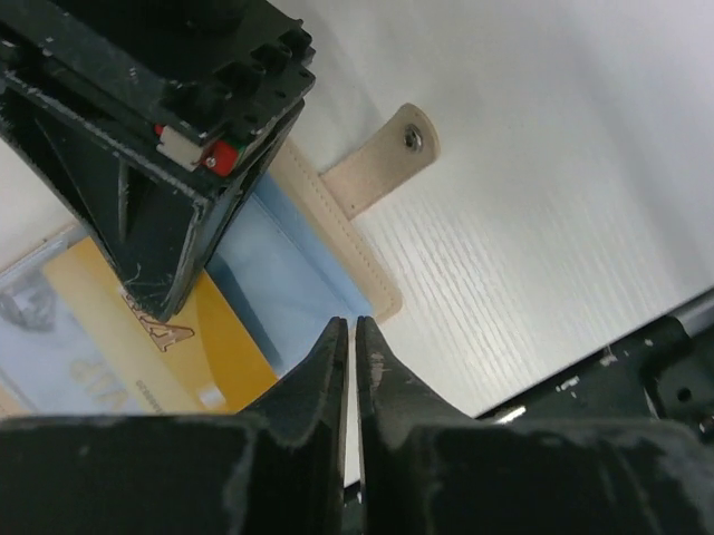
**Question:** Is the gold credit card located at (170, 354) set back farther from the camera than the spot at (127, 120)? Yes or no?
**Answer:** Yes

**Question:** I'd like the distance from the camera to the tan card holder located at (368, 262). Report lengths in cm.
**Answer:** Around 19.4 cm.

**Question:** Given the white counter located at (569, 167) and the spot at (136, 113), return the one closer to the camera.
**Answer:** The spot at (136, 113) is closer.

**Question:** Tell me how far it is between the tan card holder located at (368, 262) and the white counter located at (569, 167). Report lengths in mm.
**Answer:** Around 91 mm, point to point.

